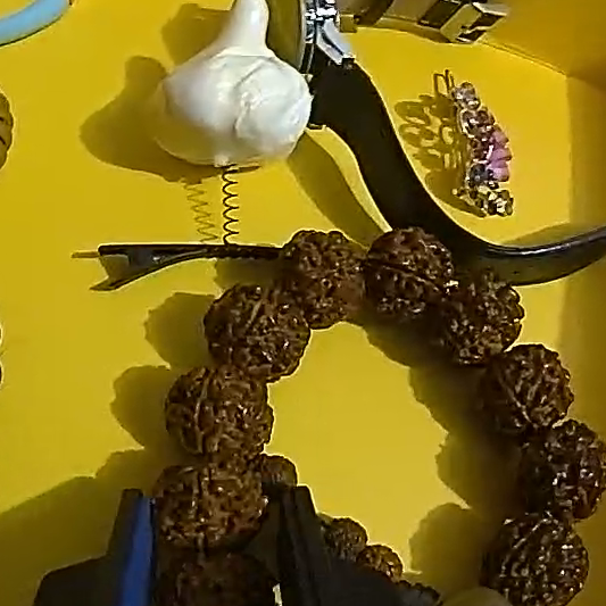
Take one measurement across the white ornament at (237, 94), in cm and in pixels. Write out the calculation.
True span ≈ 2.9 cm
Edge pixels: (194, 55), (293, 146)
Span in the image = √((293 − 194)² + (146 − 55)²) = 134 px
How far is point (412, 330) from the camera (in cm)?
14.6
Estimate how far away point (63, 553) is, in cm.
12.5
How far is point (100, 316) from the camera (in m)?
0.148
